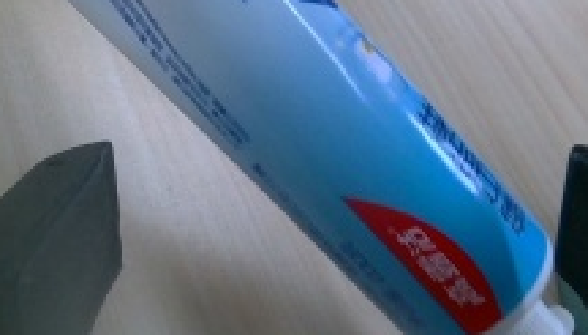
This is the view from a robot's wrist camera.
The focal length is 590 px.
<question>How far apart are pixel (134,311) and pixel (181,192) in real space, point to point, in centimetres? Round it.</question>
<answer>4</answer>
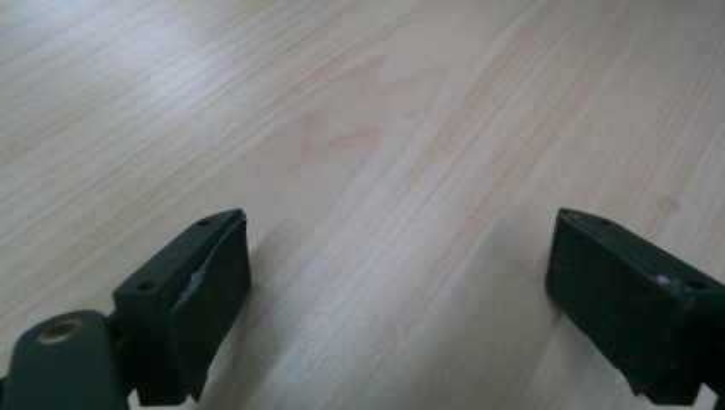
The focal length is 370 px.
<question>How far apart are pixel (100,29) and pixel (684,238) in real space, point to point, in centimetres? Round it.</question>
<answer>23</answer>
